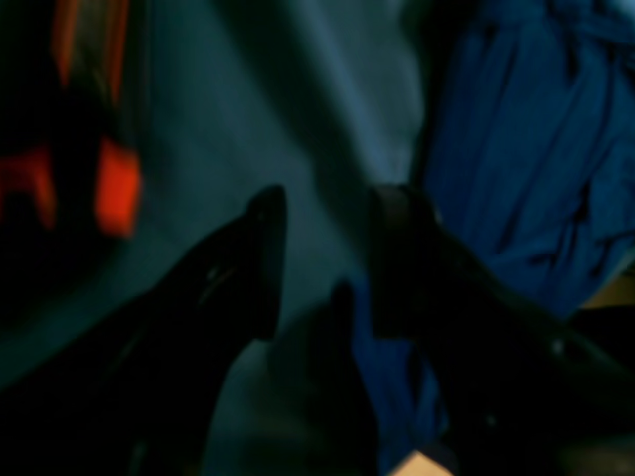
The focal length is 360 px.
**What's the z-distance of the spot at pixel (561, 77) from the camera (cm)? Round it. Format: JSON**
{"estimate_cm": 33}

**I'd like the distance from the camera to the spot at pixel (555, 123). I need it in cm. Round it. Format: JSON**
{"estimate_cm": 31}

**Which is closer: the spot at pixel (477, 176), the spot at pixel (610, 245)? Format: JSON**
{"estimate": "spot at pixel (477, 176)"}

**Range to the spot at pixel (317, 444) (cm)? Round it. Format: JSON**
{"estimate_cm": 17}

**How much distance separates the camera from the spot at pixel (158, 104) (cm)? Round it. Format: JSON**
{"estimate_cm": 15}

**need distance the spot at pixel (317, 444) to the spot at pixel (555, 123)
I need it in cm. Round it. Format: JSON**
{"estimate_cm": 33}

